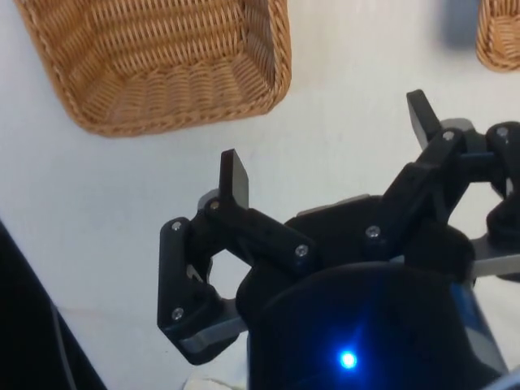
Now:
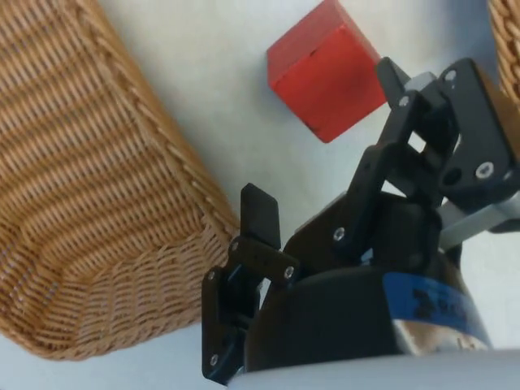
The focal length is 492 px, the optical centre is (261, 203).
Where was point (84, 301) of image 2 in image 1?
[120, 93]
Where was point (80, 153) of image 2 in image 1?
out of view
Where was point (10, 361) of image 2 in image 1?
[10, 155]
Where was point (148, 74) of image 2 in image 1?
out of view
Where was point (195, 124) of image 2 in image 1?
out of view
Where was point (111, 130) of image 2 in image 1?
out of view
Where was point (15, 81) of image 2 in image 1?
out of view
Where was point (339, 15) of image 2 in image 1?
out of view
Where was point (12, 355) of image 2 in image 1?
[15, 148]
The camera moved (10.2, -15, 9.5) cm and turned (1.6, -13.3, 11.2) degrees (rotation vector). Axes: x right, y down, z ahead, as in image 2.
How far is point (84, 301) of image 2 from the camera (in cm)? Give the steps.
Match in image 1: (120, 93)
Lens distortion: small
With the camera's turn undone = (120, 93) rotated by (-1.6, 13.3, -11.2) degrees = (221, 129)
Shift in y = 129 - 301 = -172 px
Pixels from centre = 129 - 203 = -74 px
Depth = (focal length * move down - pixels from centre * move ahead) / shift = (492 * (-15) - (-74) * 9.5) / (-172) = (-7380 - (-703)) / (-172) = -6677 / (-172) = 38.8 cm
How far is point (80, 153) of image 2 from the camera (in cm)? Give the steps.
Match in image 1: out of view, so can't triangulate
Depth by eye: about 32.8 cm
